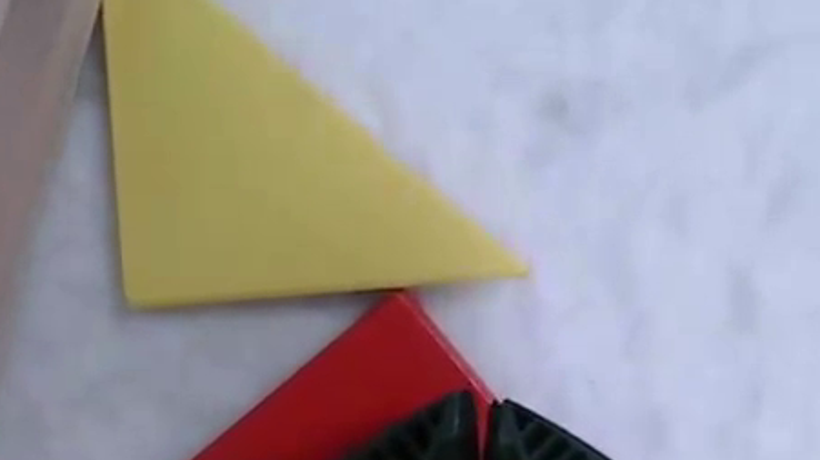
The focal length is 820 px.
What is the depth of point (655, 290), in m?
0.147
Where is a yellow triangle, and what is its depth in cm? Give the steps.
Location: (255, 195)
Endpoints: (150, 306), (326, 101)
Span in the image = √((326 − 150)² + (306 − 101)²) = 270 px
Real span ≈ 4.6 cm
Distance = focal length × real span ÷ span in the image = 820 × 4.6 ÷ 270 = 14.0 cm
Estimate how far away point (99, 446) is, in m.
0.148
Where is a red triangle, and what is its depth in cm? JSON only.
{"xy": [393, 364], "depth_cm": 14.2}
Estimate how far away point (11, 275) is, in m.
0.144
